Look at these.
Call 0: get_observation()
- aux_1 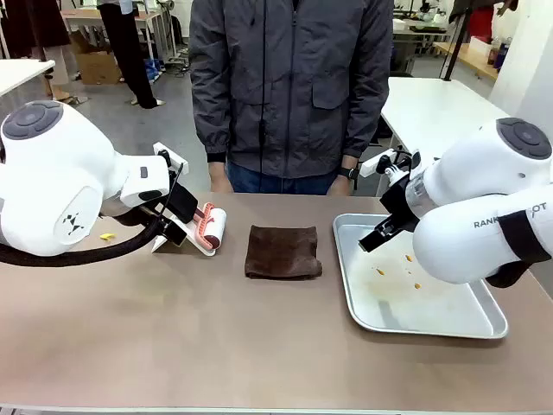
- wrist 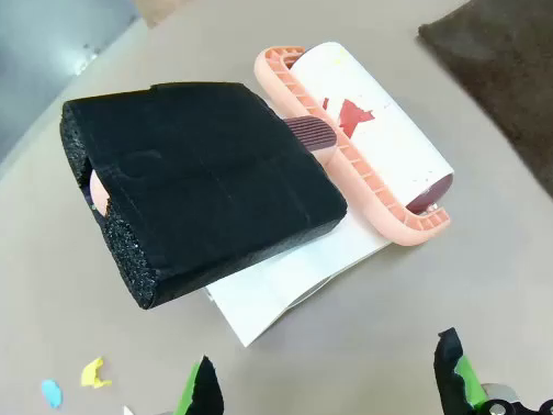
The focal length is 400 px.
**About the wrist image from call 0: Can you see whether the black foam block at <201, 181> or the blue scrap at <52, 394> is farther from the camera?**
The blue scrap.

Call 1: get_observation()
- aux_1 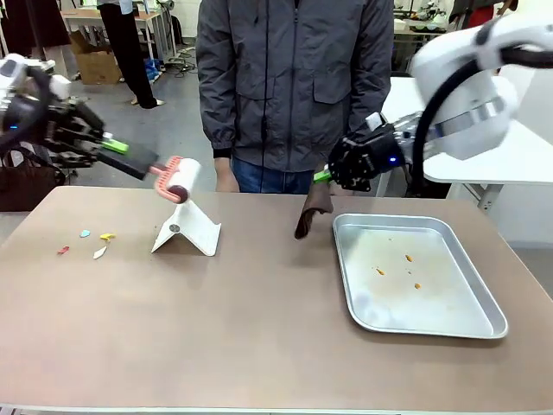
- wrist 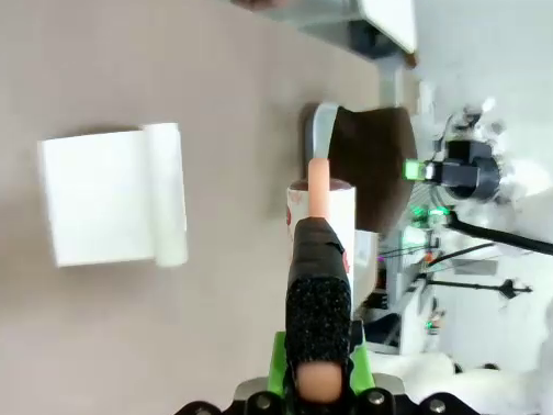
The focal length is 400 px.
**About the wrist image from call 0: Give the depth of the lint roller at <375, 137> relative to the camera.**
About 194 millimeters.

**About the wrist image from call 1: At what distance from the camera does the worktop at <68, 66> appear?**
About 289 millimeters.

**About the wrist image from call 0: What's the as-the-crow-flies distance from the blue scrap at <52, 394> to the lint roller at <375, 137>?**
About 307 millimeters.

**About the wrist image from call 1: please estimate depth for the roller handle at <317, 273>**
About 119 millimeters.

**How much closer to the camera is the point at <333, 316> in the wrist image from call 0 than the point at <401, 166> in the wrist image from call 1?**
260 millimeters.

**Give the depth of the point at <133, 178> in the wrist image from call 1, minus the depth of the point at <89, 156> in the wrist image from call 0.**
177 millimeters.

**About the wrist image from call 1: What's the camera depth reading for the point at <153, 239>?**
About 299 millimeters.

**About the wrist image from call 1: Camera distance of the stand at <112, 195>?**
About 293 millimeters.

